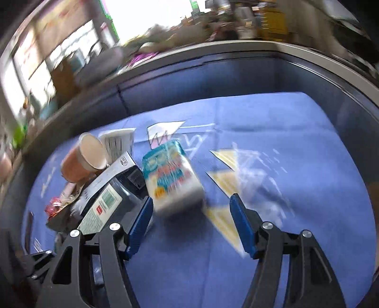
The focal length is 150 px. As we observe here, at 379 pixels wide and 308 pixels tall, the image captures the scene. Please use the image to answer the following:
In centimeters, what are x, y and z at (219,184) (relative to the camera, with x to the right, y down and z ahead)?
(3.5, 2.7, 17.4)

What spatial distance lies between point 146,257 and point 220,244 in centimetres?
8.9

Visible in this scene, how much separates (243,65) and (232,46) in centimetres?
10.2

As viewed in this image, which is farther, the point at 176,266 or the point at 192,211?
the point at 192,211

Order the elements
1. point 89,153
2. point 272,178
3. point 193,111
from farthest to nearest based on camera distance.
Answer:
point 193,111, point 89,153, point 272,178

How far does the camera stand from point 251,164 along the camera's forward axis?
175mm

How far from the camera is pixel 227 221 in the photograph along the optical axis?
0.482 feet

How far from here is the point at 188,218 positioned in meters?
0.16

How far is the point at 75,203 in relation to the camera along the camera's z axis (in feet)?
0.52

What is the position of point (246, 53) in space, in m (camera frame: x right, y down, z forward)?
(0.235, -0.460, 0.459)

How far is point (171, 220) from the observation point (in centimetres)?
16.7

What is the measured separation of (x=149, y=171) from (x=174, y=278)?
0.13 m

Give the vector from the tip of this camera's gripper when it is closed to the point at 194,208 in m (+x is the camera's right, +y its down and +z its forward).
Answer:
(0.004, 0.020, 0.040)

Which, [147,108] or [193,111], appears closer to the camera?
[193,111]

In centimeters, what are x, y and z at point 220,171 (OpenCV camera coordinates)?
(3.7, 1.2, 18.4)

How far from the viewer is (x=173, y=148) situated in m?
0.18

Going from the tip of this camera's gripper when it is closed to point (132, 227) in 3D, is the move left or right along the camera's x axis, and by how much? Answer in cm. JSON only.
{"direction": "left", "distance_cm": 3.5}

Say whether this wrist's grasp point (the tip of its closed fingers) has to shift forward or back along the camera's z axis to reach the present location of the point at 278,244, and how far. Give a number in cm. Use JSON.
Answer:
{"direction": "back", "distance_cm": 7.3}

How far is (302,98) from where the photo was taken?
0.769 feet

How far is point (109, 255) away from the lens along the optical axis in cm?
4.9

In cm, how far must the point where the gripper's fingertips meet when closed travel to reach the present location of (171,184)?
2.9

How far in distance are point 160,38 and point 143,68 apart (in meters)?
0.50

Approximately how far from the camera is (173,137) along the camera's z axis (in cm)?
24.7

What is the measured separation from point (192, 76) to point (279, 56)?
434 millimetres

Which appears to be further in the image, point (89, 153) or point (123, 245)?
point (89, 153)

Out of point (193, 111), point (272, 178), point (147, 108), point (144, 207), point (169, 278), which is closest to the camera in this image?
point (144, 207)

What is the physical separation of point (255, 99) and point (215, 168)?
20.0 cm
